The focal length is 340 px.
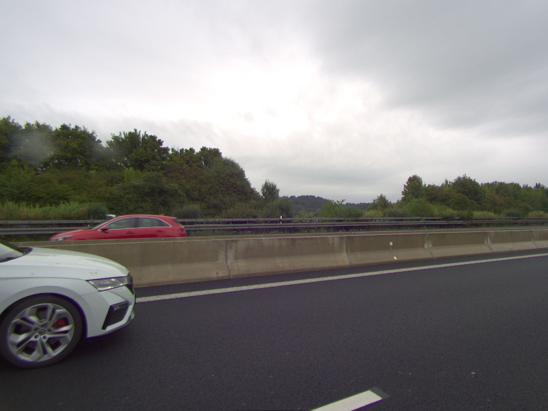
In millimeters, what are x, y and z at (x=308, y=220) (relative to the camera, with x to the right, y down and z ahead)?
(2788, 1208, 27686)

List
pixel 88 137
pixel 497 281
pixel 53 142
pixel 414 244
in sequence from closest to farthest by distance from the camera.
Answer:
pixel 497 281 < pixel 414 244 < pixel 53 142 < pixel 88 137

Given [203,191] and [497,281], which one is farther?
[203,191]

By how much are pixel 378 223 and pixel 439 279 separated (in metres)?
26.2

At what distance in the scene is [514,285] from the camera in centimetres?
683

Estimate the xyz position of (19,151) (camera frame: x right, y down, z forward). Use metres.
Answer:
(-31.03, -6.27, 41.10)

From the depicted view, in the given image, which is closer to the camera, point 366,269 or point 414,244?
point 366,269

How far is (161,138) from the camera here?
50887 mm

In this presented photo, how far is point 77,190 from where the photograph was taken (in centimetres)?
3939

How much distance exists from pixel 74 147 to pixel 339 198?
1330 inches

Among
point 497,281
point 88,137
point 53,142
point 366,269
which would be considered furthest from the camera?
point 88,137

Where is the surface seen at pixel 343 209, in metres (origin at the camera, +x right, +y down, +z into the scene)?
(6.17, 0.33, 30.11)

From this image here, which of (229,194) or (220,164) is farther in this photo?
(220,164)

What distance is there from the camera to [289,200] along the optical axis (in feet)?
95.3

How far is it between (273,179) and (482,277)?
51263mm

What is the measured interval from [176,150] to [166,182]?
1250 cm

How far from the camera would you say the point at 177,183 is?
148ft

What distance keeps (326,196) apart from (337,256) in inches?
914

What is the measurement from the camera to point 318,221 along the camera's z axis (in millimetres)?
28238

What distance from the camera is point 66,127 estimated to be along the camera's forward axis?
44.4 metres

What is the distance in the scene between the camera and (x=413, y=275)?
25.3ft

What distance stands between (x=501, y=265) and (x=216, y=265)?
25.6 ft

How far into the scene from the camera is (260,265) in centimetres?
772
